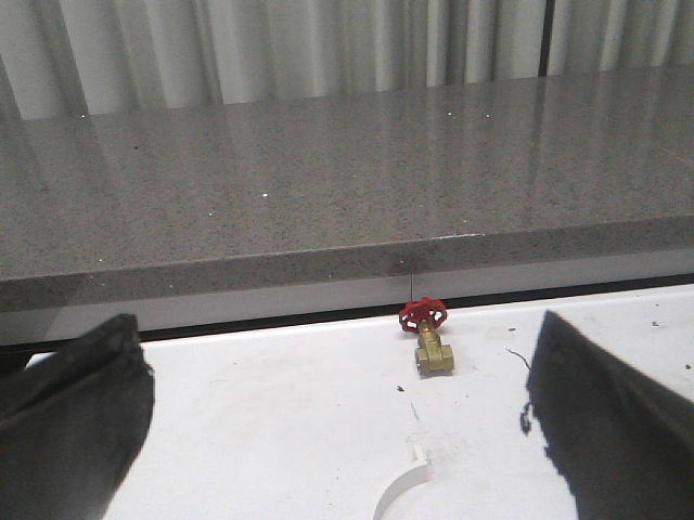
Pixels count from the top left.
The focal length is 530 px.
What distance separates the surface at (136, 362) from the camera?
approximately 9.3 centimetres
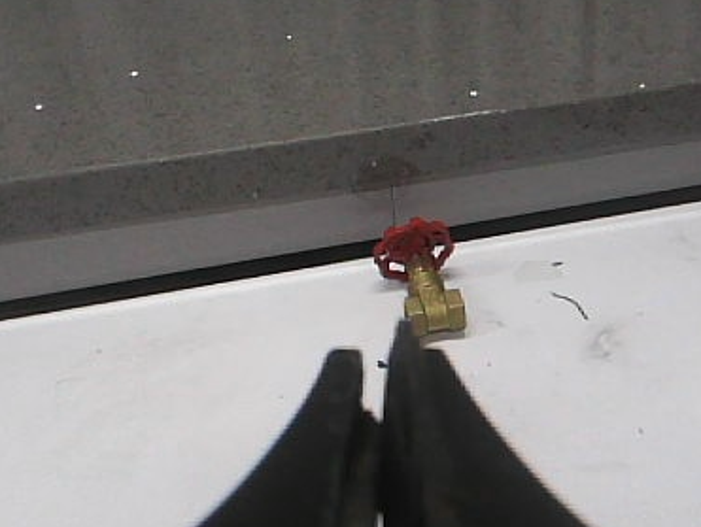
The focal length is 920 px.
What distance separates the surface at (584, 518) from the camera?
approximately 43.4 centimetres
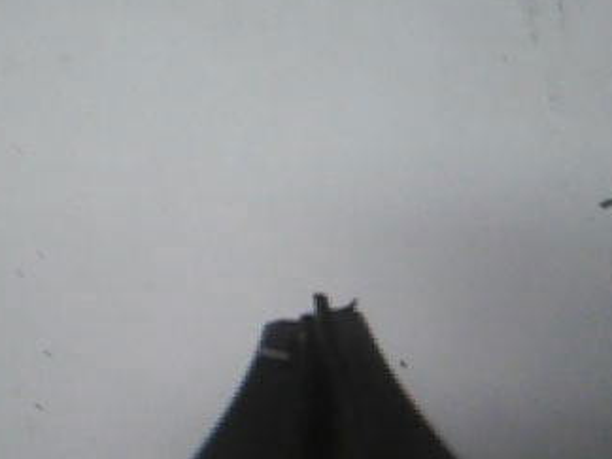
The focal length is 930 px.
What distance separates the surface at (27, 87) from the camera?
approximately 31.5 centimetres
